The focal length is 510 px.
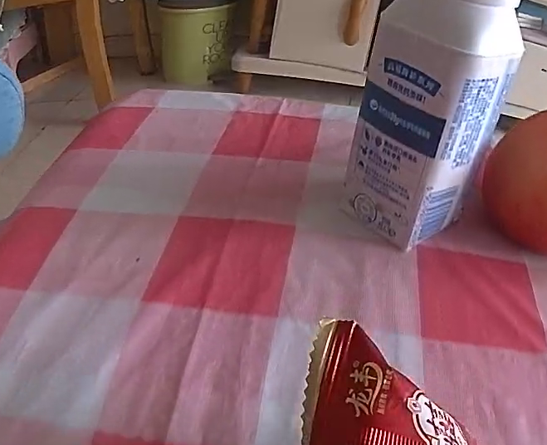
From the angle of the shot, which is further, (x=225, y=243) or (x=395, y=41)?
(x=225, y=243)

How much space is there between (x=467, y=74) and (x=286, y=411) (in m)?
0.136

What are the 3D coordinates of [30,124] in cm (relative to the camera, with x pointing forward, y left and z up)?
(133.5, 69.9, 31.4)

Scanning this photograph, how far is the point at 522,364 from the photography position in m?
0.178

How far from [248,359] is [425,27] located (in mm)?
137

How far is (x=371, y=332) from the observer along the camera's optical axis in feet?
0.623

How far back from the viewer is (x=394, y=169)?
21.2 cm

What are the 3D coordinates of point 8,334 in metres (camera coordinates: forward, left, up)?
(0.188, 0.111, -0.037)

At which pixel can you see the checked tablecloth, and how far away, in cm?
(121, 336), 18.7 cm

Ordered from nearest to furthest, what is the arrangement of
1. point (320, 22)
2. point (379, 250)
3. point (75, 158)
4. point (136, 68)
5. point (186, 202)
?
1. point (379, 250)
2. point (186, 202)
3. point (75, 158)
4. point (320, 22)
5. point (136, 68)

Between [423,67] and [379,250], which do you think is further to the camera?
[379,250]

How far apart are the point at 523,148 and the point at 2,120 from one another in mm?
503

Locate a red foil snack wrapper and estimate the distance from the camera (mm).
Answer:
(387, 444), 101 mm

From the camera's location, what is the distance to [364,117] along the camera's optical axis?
0.216 meters

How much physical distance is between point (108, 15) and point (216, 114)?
1.322 metres

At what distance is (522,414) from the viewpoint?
16.0cm

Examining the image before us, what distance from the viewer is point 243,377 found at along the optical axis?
17.3cm

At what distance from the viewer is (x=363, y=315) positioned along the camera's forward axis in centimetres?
19.7

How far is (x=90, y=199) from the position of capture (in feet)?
0.842

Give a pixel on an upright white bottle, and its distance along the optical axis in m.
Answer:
[441, 95], 0.181 m
